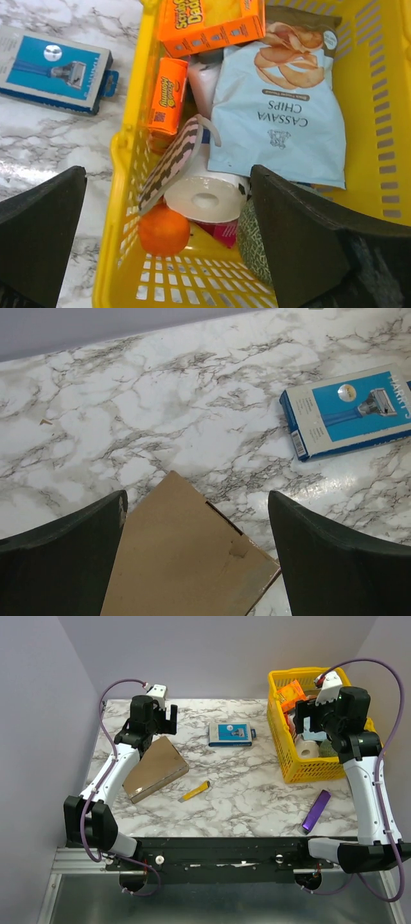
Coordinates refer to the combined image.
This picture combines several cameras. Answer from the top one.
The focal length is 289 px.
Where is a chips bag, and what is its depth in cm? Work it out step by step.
Pixel: (282, 113)
Edge pixels: (214, 93), (339, 109)
Size in the image = sqrt((339 - 214)^2 + (109 - 93)^2) = 126 px
Actual size: about 16.7 cm
Depth = focal length * actual size / size in the image = 289 * 16.7 / 126 = 38.3 cm
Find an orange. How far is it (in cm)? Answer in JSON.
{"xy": [162, 230], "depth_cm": 39.6}
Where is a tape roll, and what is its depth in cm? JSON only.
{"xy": [204, 195], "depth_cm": 37.8}
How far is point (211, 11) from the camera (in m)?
0.375
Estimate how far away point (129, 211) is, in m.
0.286
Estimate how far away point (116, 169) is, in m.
0.242
